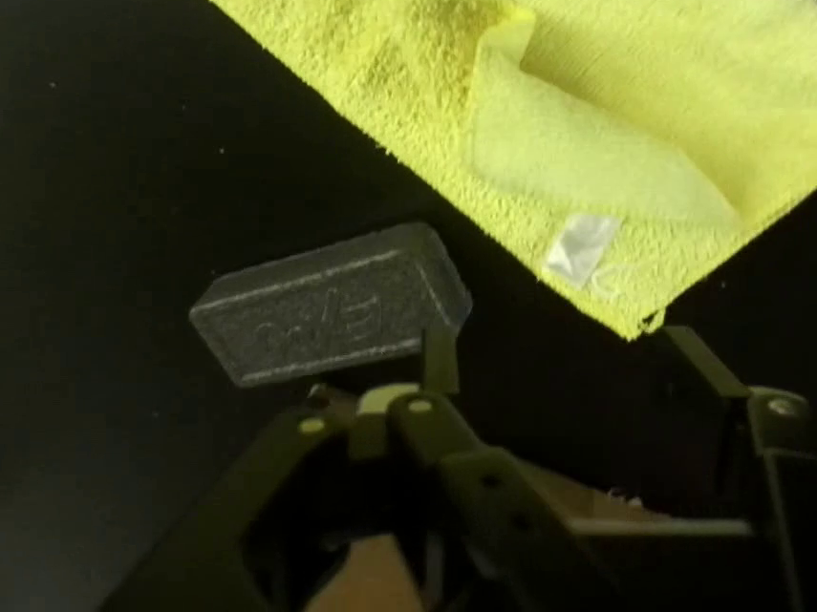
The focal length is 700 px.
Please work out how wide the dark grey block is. 5.6 cm
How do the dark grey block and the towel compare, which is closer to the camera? the towel
